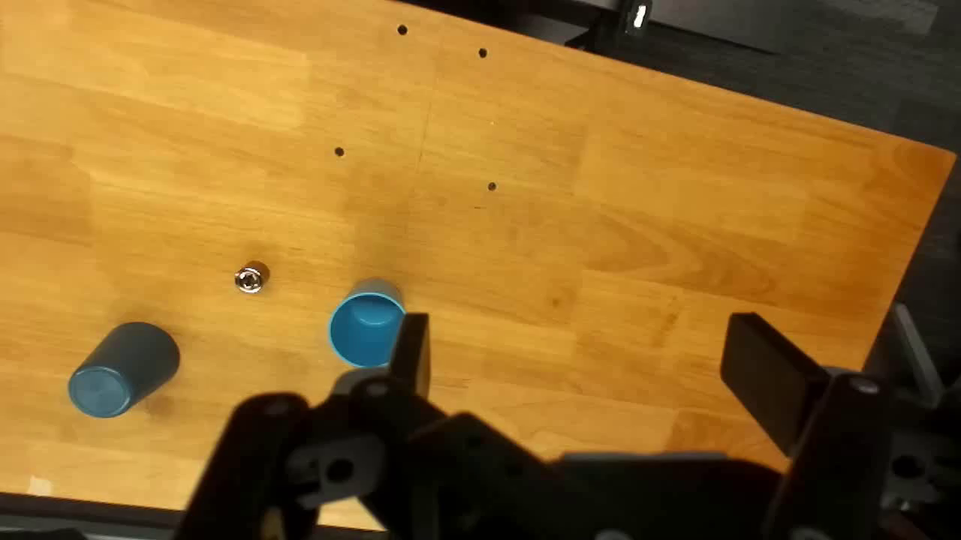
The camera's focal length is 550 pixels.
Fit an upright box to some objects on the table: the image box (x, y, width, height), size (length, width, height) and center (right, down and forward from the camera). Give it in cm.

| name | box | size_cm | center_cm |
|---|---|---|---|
| dark gray cup | [68, 322, 111, 96] | [6.8, 6.4, 8.6] | [-35.4, 9.5, 55.8] |

